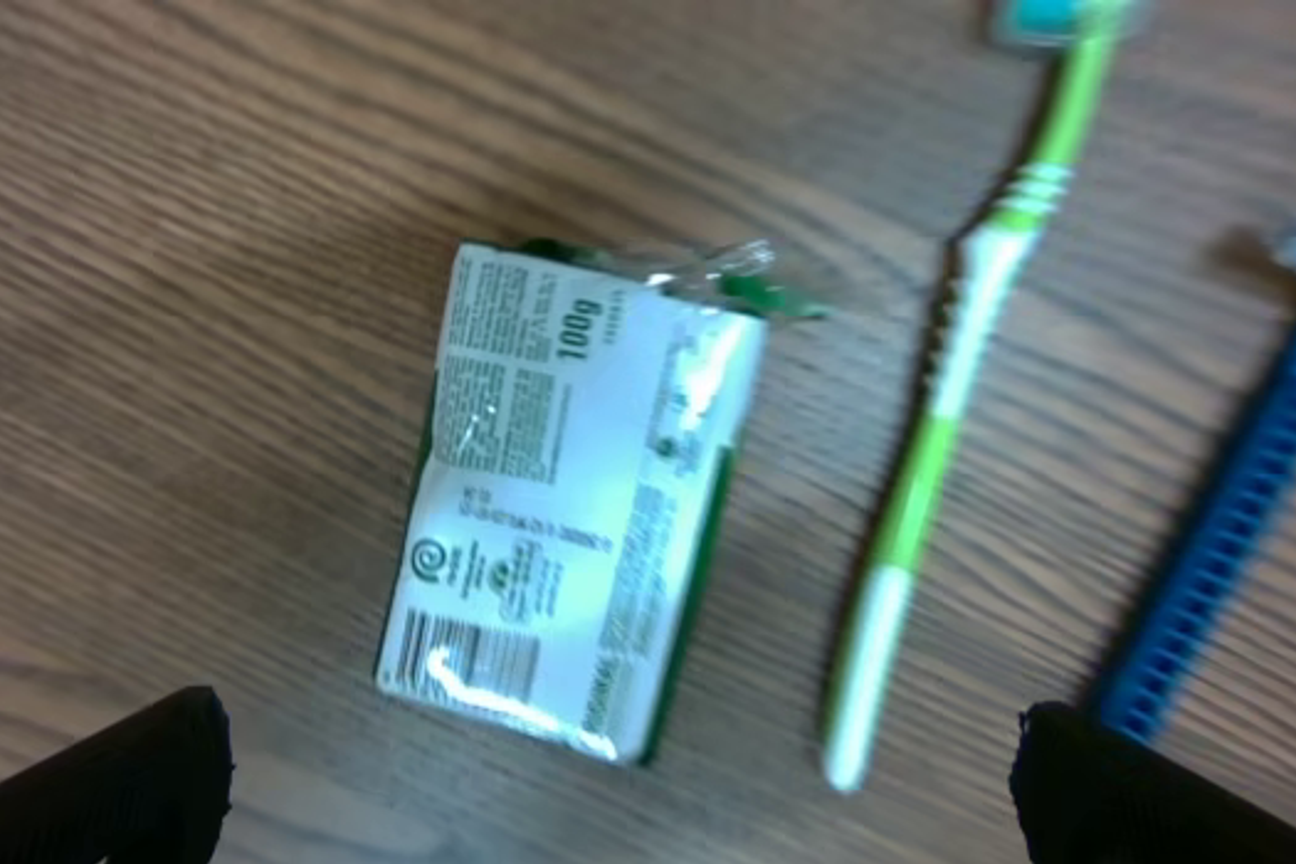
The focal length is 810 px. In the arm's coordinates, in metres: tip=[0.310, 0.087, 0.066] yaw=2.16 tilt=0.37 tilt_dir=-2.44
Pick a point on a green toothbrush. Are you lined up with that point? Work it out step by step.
Green toothbrush: at (998, 248)
Where the gripper would land: (635, 612)
Error right in the image: about 0.069 m
Error up in the image: about 0.068 m
Image right, in the arm's axes = (cos(yaw), sin(yaw)) = (cos(2.16), sin(2.16)) = (-0.556, 0.831)
Image up, in the arm's axes = (-sin(yaw), cos(yaw)) = (-0.831, -0.556)
Move = error right * image right + error up * image up = 0.069 * (-0.556, 0.831) + 0.068 * (-0.831, -0.556) = (-0.095, 0.020) m
New position = tip + move = (0.310, 0.087) + (-0.095, 0.020) = (0.215, 0.107) m
Length of the move = sqrt((-0.095)^2 + 0.020^2) = 0.097 m
Lined up (within 0.02 m)? 0.097 >= 0.02, so no
